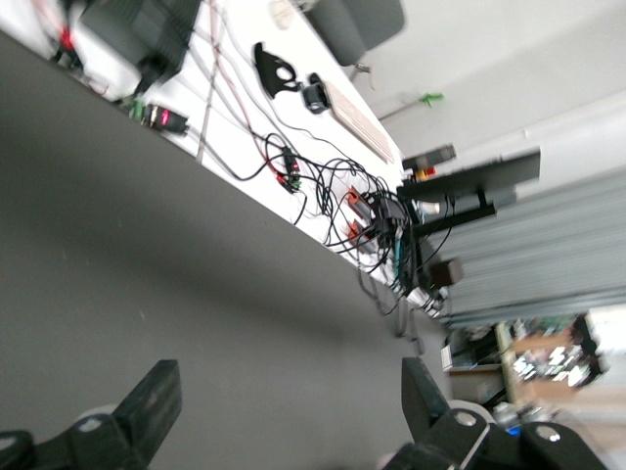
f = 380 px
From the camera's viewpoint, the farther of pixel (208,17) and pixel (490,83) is pixel (490,83).
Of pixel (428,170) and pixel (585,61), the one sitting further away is pixel (585,61).
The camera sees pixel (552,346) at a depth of 2.5 meters.
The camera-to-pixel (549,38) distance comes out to 2.3 meters.
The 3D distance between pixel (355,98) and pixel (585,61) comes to 1.7 meters.
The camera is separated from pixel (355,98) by 1.3 meters.
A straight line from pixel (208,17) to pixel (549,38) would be 2.4 meters long.
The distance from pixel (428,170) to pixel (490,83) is 1.2 meters.
